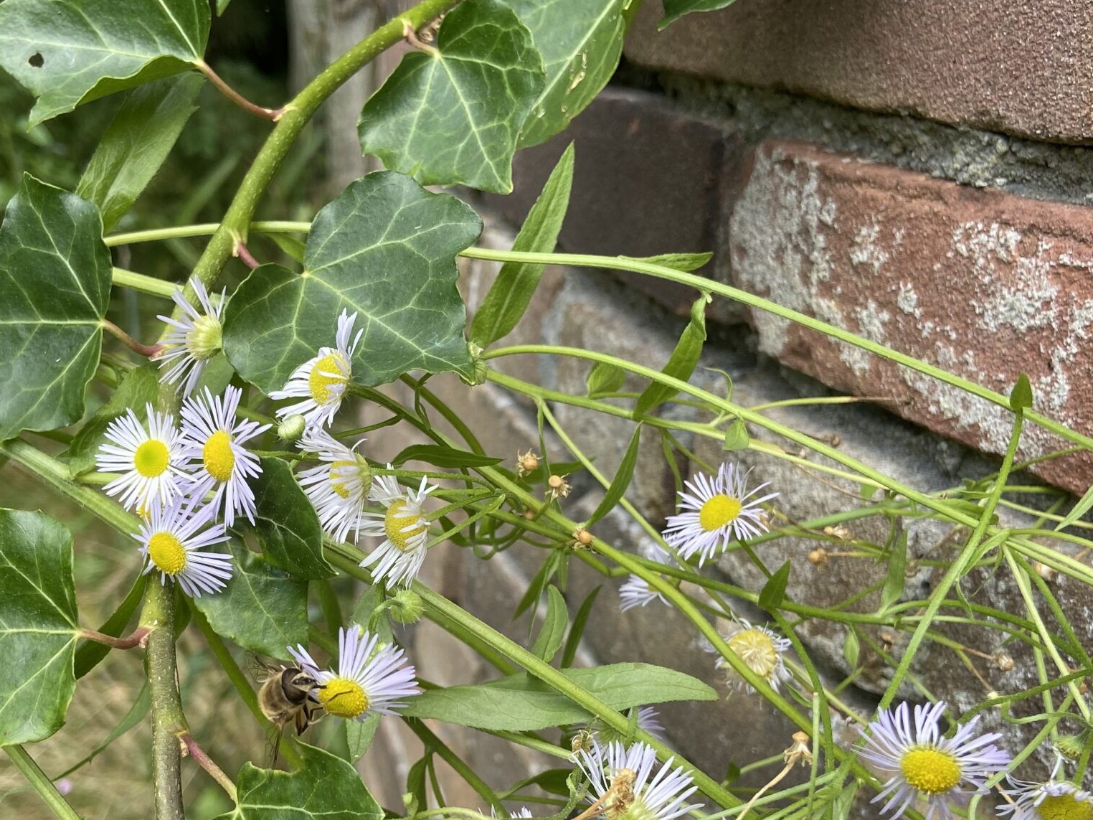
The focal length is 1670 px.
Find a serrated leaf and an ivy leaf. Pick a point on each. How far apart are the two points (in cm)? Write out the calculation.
Serrated leaf: pixel (555, 705), depth ≈ 21.8 cm
Ivy leaf: pixel (34, 308), depth ≈ 23.7 cm
Offset across the image ≈ 9.1 cm
Depth offset = 23.7 - 21.8 = 1.9 cm
Straight-line distance = √(offset across the image² + depth offset²) = √(9.1² + 1.9²) = 9.3 cm
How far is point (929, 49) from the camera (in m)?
0.249
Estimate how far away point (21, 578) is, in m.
0.222
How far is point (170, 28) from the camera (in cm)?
25.3
